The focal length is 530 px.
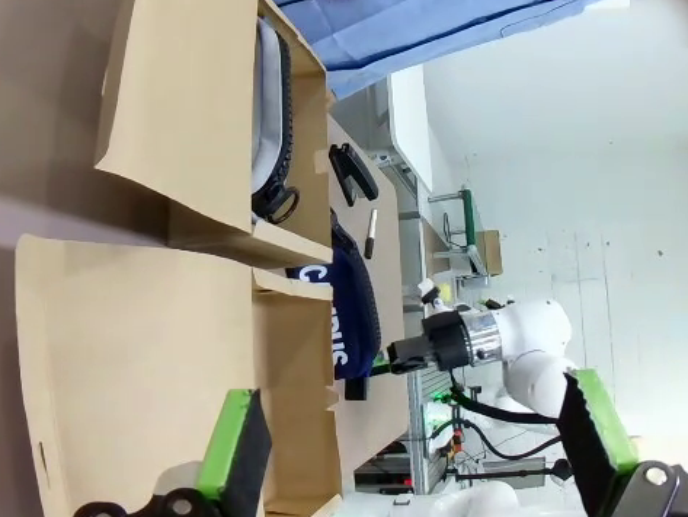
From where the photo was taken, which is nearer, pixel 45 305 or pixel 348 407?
pixel 45 305

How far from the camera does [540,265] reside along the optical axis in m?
3.41

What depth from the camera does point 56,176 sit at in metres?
0.33

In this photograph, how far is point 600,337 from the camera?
10.463ft

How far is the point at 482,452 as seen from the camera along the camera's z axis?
8.026 ft

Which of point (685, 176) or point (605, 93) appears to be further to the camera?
point (685, 176)

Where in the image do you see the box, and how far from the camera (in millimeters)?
[157,91], 280 millimeters

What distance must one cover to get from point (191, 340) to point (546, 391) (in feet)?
1.93

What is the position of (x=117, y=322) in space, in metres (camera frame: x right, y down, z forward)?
(-0.132, 0.037, 0.285)

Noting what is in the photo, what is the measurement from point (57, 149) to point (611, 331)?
3.51 metres

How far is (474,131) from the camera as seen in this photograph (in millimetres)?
3305

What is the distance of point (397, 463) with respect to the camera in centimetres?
225.6

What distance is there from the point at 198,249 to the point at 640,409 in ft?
11.23

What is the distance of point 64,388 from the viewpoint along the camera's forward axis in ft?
0.82

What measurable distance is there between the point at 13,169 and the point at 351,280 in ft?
1.64

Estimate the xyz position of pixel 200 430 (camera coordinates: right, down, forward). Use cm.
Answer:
(-9.6, 11.2, 32.8)

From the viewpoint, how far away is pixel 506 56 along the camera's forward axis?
2.62 m

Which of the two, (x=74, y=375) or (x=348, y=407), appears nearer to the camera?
(x=74, y=375)
